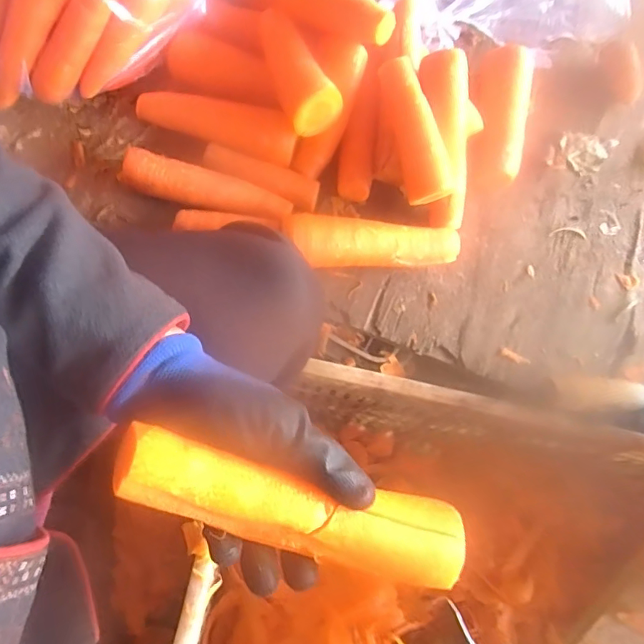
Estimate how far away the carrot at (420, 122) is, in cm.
49.8
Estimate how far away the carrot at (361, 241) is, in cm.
51.1
